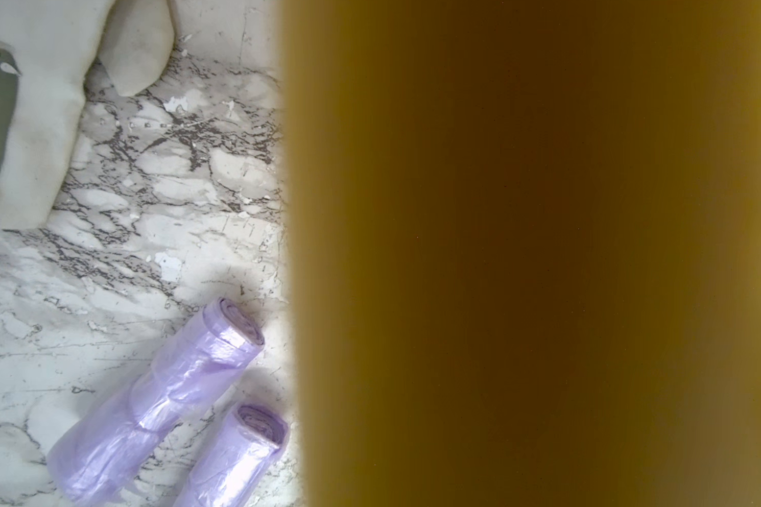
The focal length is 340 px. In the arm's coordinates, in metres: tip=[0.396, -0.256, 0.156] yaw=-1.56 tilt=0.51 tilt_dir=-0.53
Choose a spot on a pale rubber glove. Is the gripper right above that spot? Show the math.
Pale rubber glove: pixel (21, 36)
Going straight down, the gripper lands at: (352, 288)
Error right in the picture ≈ -0.164 m
Error up in the picture ≈ 0.132 m
Picture right, in the arm's axes = (cos(yaw), sin(yaw)) = (cos(-1.56), sin(-1.56)) = (0.011, -1.000)
Picture up, in the arm's axes = (-sin(yaw), cos(yaw)) = (1.000, 0.011)
Move = error right × picture right + error up × picture up = -0.164 × (0.011, -1.000) + 0.132 × (1.000, 0.011) = (0.130, 0.165) m
Goal = tip + move = (0.396, -0.256) + (0.130, 0.165) = (0.526, -0.091) m
Distance to move = √(0.130² + 0.165²) = 0.210 m
Lined up (within 0.02 m)? 0.210 ≥ 0.02, so no
